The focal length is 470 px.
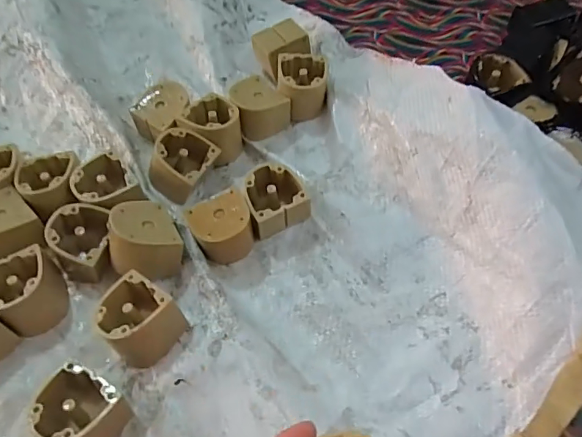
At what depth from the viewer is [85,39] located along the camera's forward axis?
0.515 m

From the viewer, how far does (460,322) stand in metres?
0.344

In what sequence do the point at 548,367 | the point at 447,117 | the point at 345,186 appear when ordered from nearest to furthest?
the point at 548,367, the point at 447,117, the point at 345,186

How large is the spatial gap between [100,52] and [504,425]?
51.1 cm

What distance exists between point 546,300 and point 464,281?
58 millimetres

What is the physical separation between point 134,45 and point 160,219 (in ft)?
0.891

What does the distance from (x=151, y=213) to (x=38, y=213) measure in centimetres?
9.5

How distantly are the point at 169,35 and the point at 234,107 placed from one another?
0.184 metres

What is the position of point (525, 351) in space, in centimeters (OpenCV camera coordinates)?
(15.4, 8.7, 31.2)

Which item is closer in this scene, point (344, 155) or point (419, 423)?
point (419, 423)

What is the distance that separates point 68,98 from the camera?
1.500 feet

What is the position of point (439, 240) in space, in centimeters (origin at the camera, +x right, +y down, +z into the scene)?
(11.8, 1.7, 37.4)

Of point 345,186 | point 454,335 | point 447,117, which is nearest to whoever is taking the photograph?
point 454,335

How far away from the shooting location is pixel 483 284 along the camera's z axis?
343 mm

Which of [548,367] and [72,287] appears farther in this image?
[72,287]

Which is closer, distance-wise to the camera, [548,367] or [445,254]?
[548,367]

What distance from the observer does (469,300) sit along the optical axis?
1.137 feet

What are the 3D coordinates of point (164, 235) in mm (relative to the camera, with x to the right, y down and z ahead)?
(-92, 12, 345)

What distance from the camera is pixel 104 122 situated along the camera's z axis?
43.2 cm

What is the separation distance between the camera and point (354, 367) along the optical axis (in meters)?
0.332

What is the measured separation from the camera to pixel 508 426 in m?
0.304

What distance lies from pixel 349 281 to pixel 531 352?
131 mm

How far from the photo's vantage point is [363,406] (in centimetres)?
31.8
